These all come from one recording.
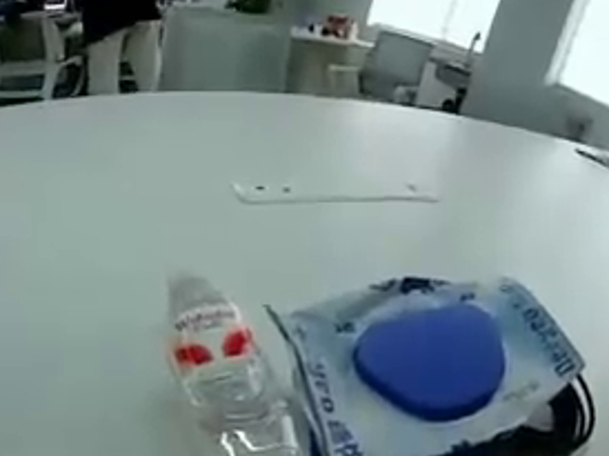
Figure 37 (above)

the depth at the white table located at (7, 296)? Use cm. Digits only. 34.0
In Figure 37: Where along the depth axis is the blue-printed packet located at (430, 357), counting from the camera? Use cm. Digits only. 27.3
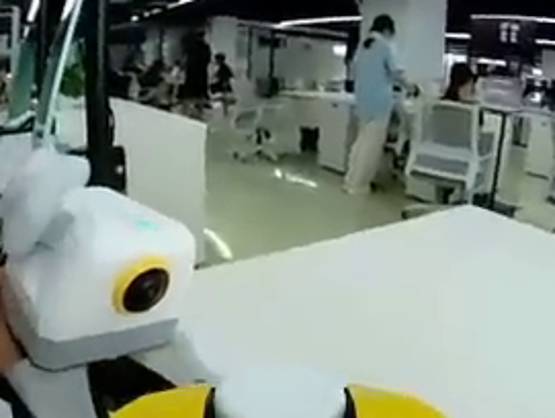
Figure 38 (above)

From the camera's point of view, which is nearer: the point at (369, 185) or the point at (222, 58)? point at (369, 185)
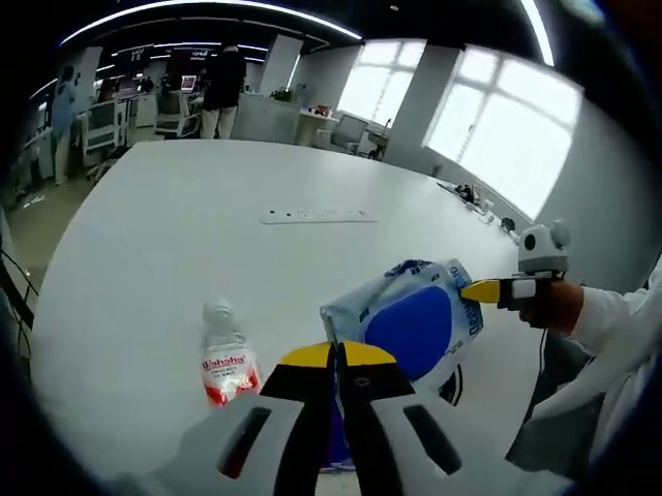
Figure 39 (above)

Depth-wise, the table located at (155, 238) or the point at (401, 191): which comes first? table located at (155, 238)
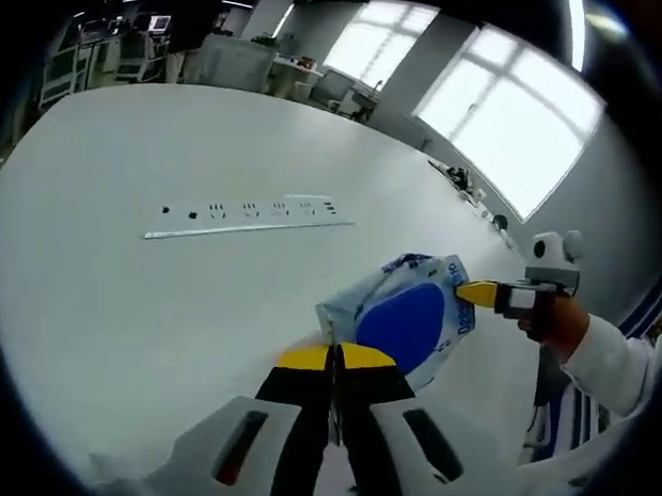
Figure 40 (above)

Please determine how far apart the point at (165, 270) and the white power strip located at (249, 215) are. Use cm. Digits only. 11.9
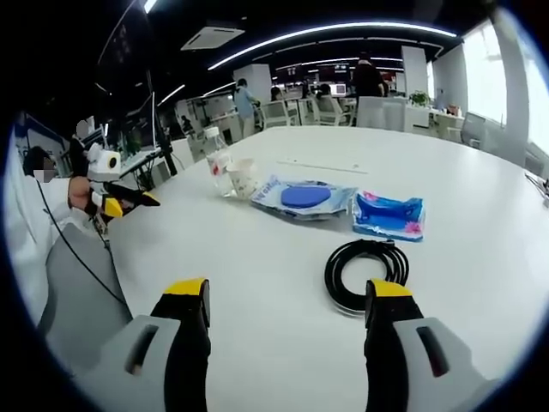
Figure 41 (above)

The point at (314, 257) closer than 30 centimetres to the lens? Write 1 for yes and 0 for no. 1
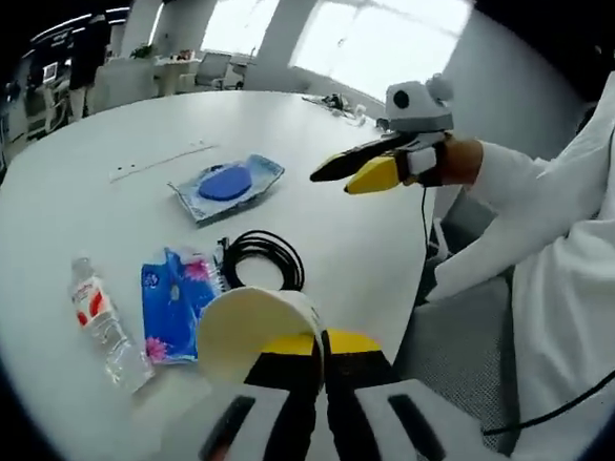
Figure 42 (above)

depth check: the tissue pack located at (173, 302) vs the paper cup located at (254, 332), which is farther tissue pack
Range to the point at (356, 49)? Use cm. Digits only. 181.8
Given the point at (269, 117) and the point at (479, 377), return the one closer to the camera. point at (479, 377)
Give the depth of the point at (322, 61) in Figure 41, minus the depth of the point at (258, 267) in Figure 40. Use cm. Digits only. 393.4
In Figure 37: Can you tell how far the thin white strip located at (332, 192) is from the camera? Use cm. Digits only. 60.9
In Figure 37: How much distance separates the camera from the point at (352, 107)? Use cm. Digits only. 111.6
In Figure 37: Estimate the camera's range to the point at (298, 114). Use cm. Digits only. 95.7
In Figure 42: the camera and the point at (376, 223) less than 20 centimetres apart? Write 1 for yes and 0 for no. 0
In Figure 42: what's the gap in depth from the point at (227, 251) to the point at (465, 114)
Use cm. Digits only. 126.7
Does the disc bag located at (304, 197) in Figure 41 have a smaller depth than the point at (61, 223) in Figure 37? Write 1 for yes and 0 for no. 1
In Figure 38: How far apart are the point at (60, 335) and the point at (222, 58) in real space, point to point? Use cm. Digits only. 521.5
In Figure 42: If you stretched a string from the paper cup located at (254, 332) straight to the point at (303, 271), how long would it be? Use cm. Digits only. 20.4
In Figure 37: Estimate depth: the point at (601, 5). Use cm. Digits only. 227.4
